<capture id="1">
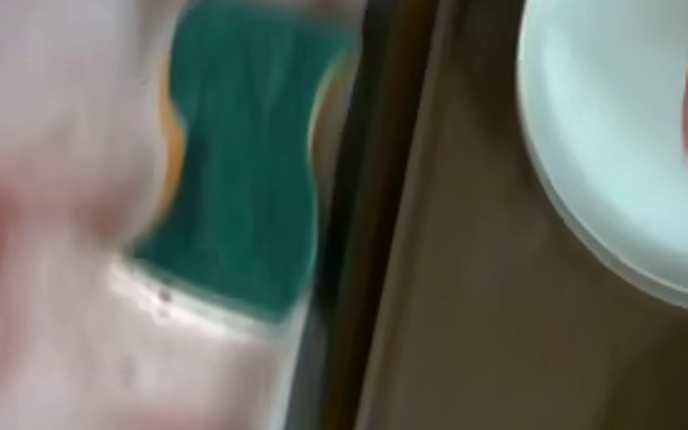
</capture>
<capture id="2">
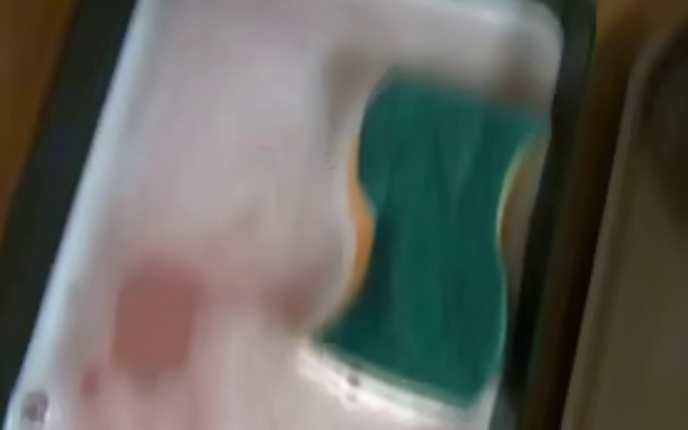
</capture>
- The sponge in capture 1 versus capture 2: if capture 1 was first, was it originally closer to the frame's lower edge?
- no
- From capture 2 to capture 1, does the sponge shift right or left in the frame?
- left
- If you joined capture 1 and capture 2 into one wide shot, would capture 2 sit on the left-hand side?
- yes
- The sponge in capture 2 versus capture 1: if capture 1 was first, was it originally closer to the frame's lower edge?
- no
